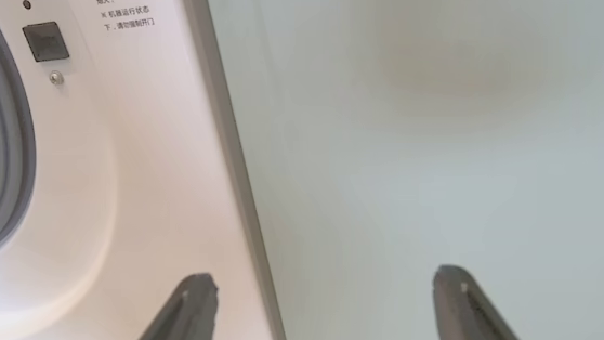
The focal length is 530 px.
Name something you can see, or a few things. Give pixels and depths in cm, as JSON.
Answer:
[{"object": "washing machine", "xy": [125, 187], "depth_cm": 36.2}]

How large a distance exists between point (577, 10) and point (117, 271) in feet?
1.139

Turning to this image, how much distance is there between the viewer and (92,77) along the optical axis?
339 millimetres

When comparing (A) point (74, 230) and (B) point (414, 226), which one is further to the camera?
(A) point (74, 230)

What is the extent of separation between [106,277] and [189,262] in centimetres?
7.1

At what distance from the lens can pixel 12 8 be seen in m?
0.325

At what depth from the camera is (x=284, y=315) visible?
15.97 inches

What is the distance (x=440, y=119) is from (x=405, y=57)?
4.3 cm

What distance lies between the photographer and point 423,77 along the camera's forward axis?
29.9 centimetres

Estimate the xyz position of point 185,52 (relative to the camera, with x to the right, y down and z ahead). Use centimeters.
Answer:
(-6.5, -6.5, 30.7)

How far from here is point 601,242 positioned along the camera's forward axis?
33.9cm

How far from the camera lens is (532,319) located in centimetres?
38.0

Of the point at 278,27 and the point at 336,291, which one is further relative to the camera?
the point at 336,291

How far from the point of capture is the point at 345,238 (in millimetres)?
361

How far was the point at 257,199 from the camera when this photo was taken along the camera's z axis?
0.352 metres

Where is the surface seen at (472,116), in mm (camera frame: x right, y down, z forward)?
(98, -31, 307)

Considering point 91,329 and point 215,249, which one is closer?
point 215,249

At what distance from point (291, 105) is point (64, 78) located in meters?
0.147
